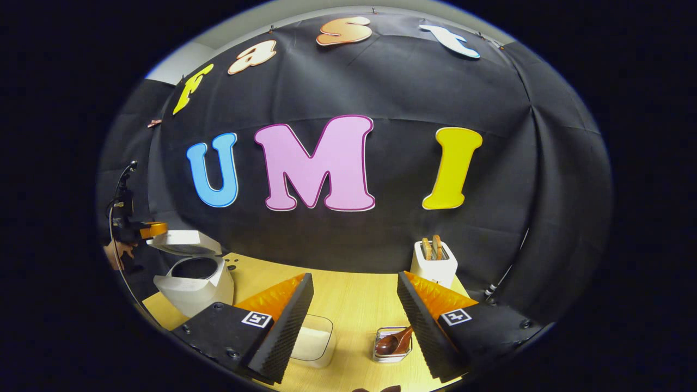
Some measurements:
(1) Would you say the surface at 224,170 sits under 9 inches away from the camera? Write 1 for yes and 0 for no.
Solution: 0
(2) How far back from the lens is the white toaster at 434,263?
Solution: It's 16.8 inches away.
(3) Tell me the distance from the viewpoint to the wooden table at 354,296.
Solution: 19.7 inches or so.
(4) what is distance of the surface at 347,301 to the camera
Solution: Approximately 18.8 inches.
